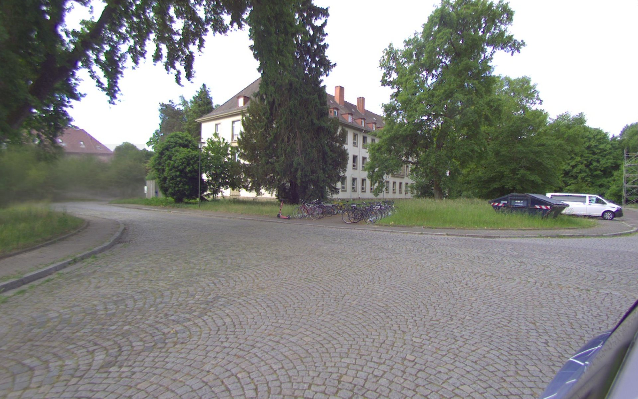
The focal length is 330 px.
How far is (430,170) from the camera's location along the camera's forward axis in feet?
131

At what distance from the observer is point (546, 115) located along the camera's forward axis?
48.5 meters

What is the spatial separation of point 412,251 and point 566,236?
8571mm

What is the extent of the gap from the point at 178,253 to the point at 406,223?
11251mm

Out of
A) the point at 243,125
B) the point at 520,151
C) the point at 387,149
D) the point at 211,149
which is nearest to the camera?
the point at 243,125

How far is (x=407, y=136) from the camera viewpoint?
36965mm

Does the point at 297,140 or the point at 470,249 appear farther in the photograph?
the point at 297,140

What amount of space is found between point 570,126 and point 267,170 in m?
49.8

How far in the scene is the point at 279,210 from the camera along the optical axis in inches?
798

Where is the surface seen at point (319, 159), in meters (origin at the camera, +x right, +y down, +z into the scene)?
(0.37, -2.77, 25.89)

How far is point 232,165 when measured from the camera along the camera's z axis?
31256 millimetres

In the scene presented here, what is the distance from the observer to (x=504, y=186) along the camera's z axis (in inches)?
1835

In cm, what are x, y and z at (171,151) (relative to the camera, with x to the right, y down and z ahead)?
(-1301, -385, 2990)

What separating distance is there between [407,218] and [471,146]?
19810 millimetres

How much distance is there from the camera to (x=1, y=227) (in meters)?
10.0

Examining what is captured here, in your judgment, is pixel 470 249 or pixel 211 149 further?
pixel 211 149

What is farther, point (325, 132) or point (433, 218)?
point (325, 132)

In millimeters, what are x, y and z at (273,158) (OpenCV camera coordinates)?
(-3157, -2730, 25459)

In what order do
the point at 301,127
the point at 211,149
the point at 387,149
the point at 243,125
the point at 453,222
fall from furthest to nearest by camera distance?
the point at 387,149, the point at 211,149, the point at 243,125, the point at 301,127, the point at 453,222

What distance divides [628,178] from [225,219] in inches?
3817

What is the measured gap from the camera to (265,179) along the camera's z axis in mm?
26530

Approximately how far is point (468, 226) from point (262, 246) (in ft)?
35.2

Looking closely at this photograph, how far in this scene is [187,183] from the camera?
96.6ft
